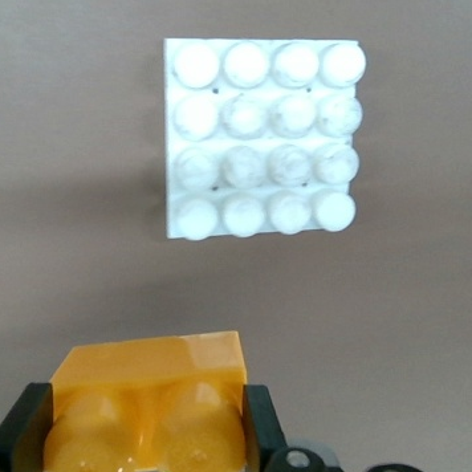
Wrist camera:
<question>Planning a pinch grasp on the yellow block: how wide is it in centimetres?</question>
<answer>5.2</answer>
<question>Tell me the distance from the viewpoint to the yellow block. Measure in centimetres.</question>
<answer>15.0</answer>
